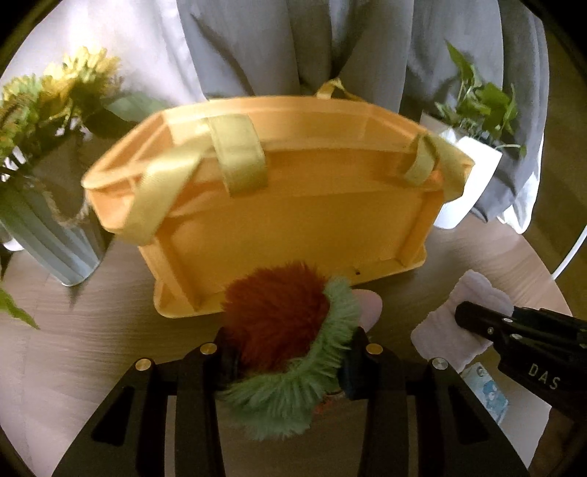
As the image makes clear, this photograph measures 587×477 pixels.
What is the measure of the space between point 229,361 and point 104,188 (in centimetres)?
10.1

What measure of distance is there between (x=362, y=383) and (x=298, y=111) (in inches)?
10.80

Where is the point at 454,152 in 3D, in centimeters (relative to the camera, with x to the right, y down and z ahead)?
(10.8, -6.4, 11.1)

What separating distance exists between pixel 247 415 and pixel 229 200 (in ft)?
0.322

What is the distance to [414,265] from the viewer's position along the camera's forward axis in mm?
223

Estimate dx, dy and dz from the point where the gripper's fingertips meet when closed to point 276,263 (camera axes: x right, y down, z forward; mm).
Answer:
(-12, -24, 45)

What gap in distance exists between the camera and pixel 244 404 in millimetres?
63

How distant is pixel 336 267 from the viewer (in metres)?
0.205

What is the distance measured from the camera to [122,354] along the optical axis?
0.147 metres

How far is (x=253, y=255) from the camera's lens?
0.534ft

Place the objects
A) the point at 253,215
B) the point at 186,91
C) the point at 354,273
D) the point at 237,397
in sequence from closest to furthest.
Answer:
1. the point at 237,397
2. the point at 253,215
3. the point at 354,273
4. the point at 186,91

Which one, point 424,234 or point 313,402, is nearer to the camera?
point 313,402

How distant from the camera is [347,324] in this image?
3.41 inches

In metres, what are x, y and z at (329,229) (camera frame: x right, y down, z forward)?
(0.027, -0.014, 0.161)

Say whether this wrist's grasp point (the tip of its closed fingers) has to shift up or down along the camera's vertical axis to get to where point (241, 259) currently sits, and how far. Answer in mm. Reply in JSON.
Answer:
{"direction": "up", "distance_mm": 27}

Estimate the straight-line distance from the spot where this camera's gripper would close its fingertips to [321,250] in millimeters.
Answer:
64

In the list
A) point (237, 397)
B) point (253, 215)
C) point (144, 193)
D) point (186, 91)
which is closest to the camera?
point (237, 397)

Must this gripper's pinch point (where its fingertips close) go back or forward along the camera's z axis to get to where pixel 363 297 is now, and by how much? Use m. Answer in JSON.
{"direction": "forward", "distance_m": 0.029}

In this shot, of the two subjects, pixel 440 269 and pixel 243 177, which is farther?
pixel 440 269

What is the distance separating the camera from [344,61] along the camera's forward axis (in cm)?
23.8

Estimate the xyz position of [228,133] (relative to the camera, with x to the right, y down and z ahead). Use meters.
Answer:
(-0.029, -0.052, 0.089)

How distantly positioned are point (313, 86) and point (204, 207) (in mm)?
282

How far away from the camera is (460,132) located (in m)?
0.189

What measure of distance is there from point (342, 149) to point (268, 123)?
0.175 meters

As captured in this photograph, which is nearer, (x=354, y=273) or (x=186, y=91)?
(x=354, y=273)

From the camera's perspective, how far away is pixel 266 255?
16.6 centimetres

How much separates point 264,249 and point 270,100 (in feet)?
0.611
